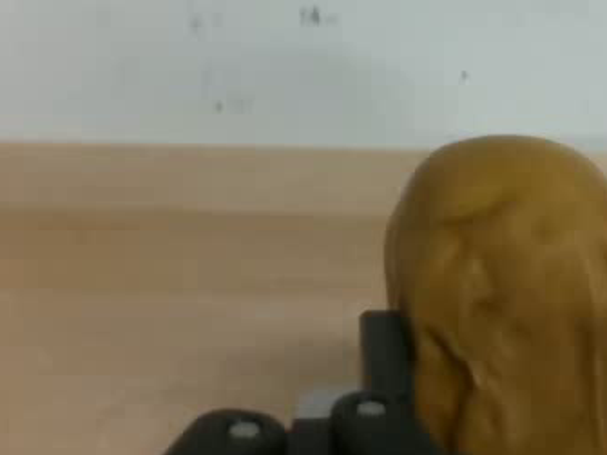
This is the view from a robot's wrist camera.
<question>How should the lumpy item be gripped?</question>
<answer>Gently, around its sides</answer>
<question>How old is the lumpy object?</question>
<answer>Can't tell from the photo</answer>
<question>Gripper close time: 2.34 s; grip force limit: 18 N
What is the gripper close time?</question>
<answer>2.34 s</answer>
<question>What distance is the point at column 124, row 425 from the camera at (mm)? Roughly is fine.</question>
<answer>301 mm</answer>
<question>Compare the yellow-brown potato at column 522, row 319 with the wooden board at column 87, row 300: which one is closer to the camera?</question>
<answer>the yellow-brown potato</answer>
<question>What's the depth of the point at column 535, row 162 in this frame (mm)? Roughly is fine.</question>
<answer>175 mm</answer>
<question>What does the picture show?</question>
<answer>A blurry close-up of a glossy, lumpy yellow-brown object beside black gripper parts, with a light wood-like surface and a white area with dark specks behind.</answer>
